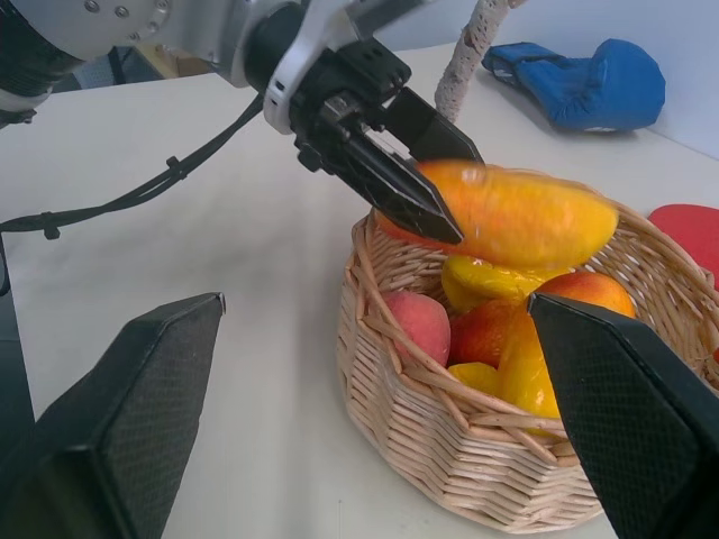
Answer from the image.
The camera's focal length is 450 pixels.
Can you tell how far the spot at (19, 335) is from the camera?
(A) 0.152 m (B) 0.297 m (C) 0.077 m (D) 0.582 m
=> B
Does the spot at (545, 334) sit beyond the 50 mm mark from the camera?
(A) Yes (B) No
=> A
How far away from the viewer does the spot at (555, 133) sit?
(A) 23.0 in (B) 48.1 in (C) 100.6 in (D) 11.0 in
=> A
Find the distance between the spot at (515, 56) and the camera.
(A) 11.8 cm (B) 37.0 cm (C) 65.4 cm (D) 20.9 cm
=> C
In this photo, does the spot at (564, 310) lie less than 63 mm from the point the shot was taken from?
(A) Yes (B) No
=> B
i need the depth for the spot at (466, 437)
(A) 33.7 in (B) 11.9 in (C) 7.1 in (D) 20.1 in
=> C
